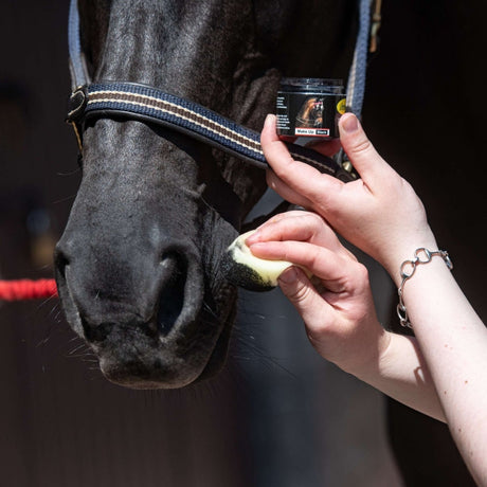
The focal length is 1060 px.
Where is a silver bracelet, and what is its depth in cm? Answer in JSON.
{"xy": [409, 273], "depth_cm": 87.5}
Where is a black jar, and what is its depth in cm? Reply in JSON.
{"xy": [309, 107], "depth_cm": 98.2}
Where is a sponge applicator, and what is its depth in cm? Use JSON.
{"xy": [251, 267], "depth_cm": 89.7}
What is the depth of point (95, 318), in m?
0.915
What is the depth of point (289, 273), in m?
0.901
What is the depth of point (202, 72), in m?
1.012
